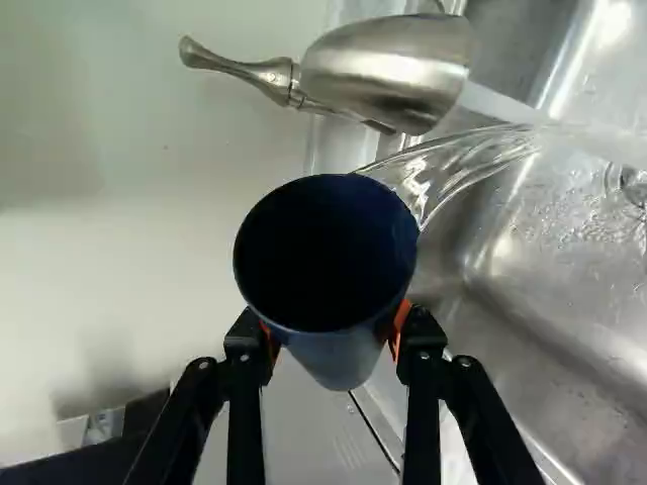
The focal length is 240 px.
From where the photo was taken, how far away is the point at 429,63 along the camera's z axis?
102 millimetres

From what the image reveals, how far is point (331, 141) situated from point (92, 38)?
30.7cm

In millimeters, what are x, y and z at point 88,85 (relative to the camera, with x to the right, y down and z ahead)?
(-280, -190, 263)

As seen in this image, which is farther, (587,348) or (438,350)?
(587,348)

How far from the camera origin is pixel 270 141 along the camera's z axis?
38.3 cm

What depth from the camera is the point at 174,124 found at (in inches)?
12.55

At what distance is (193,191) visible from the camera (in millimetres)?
367

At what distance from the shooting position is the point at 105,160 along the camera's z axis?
302 mm

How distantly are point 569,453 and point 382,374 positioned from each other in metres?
0.238

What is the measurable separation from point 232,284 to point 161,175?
22.5 centimetres

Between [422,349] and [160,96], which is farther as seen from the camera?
[160,96]

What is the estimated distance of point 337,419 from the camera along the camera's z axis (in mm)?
414

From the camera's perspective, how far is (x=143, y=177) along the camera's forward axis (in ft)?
1.083

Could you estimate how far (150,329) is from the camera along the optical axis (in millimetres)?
441

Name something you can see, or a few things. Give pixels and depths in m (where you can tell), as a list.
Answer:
- shiny tap [385,70]: 0.111 m
- dark blue cup [335,349]

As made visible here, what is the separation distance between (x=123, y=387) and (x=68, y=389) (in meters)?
0.085

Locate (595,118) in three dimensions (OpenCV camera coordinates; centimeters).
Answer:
(32.7, -16.5, 28.6)
